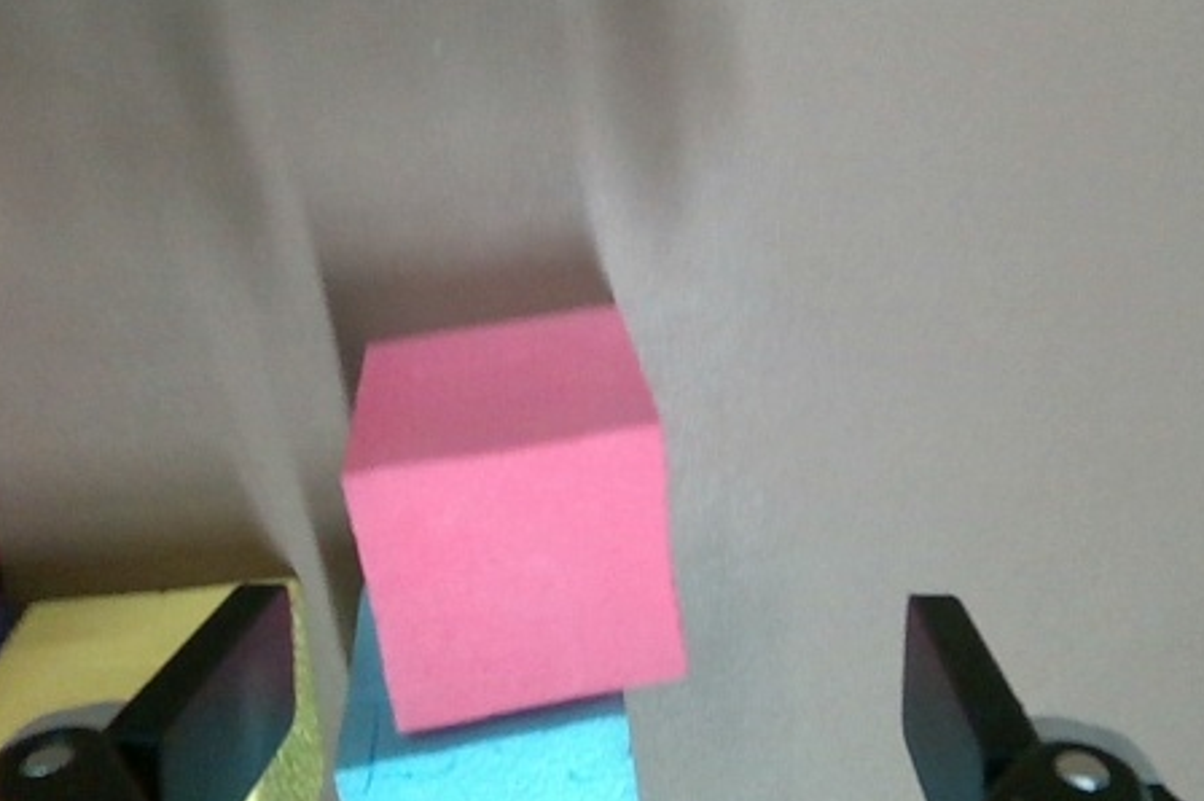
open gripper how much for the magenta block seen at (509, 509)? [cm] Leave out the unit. 5.5
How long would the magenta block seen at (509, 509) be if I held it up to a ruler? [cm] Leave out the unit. 8.1
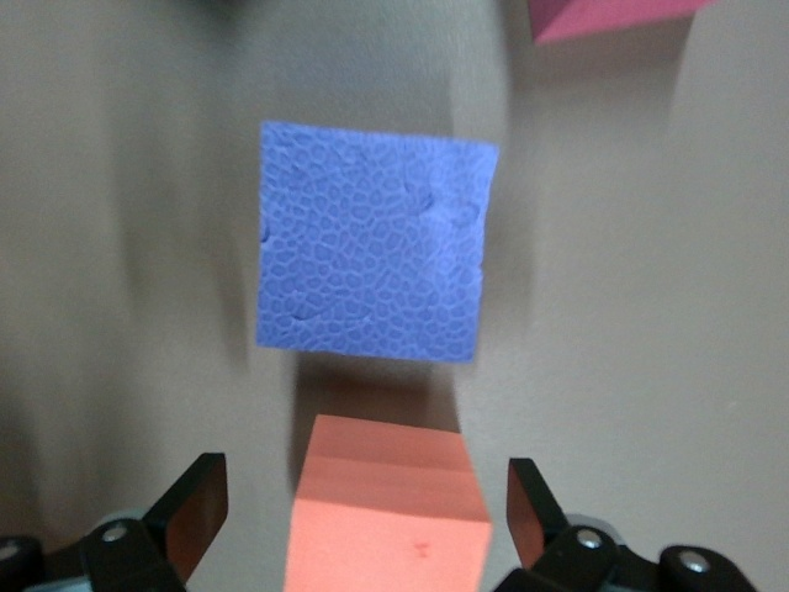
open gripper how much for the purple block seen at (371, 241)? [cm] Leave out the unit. 5.9
